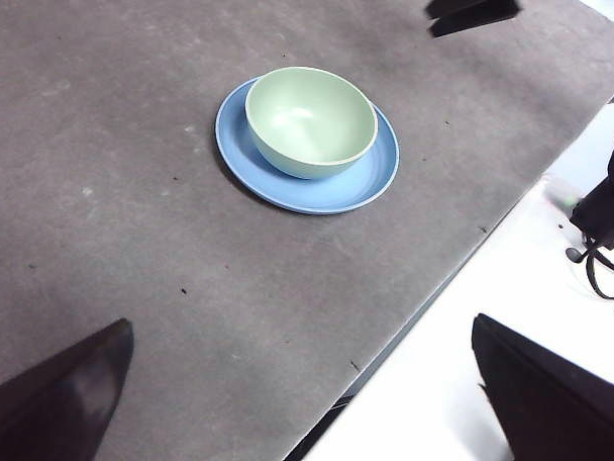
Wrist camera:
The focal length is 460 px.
Question: From the fingertips, how far forward (along the gripper axis) is the plate near (363, 184)? Use inches. Number only.
Answer: 14.5

Question: Estimate depth: the bowl near (310, 121). Use inches. Number only.
Answer: 20.7

Question: How far does the plate near (363, 184) sit to either side of the jaws? Use inches.
Answer: right: 2.4

